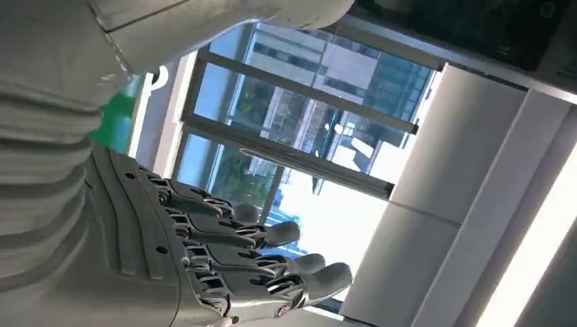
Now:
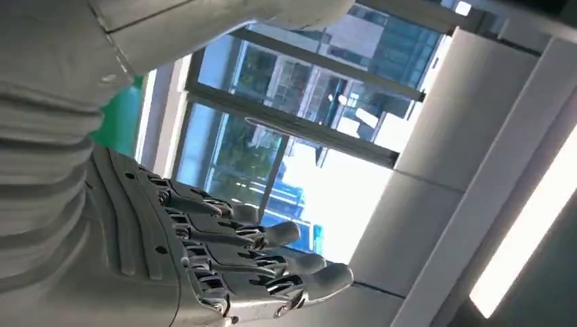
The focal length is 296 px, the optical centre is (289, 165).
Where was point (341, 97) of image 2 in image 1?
[337, 126]
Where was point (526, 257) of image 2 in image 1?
[527, 296]
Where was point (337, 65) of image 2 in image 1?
[332, 99]
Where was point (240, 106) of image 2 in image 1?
[236, 137]
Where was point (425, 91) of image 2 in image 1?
[418, 123]
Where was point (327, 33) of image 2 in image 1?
[323, 65]
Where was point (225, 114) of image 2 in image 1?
[220, 145]
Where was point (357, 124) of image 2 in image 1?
[353, 152]
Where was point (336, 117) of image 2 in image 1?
[332, 145]
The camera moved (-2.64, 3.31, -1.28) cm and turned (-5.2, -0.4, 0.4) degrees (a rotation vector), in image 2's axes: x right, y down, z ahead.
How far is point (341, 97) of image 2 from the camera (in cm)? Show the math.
In image 1: (337, 126)
Lens distortion: small
Corrected for the turn = (337, 126) rotated by (5.2, 0.4, -0.4) degrees = (340, 98)
Shift in x = 340 - 341 = -1 px, too small to triangulate
Depth ~ 283.6 cm
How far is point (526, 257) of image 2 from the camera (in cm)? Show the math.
In image 1: (527, 296)
Lens distortion: small
Corrected for the turn = (527, 296) rotated by (5.2, 0.4, -0.4) degrees = (523, 264)
Shift in y = 264 - 257 = 7 px, too small to triangulate
Depth ~ 160.1 cm
